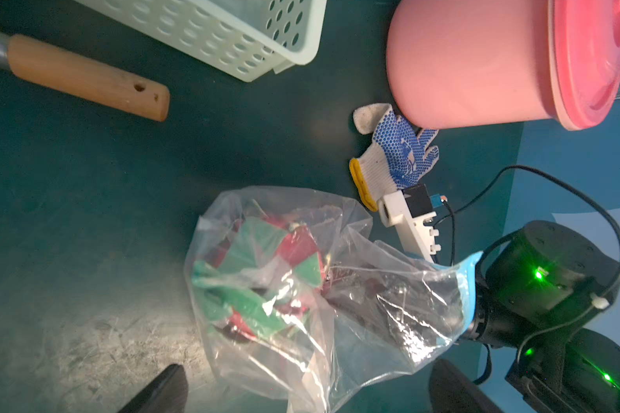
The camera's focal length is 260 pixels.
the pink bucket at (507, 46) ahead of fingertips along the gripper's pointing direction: 18.8 centimetres
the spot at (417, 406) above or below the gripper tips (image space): Below
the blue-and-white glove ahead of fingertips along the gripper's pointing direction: 26.1 centimetres
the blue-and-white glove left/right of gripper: Right
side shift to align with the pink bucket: Right 16.5 centimetres
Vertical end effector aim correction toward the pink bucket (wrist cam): Up
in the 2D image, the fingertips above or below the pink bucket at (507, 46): Below
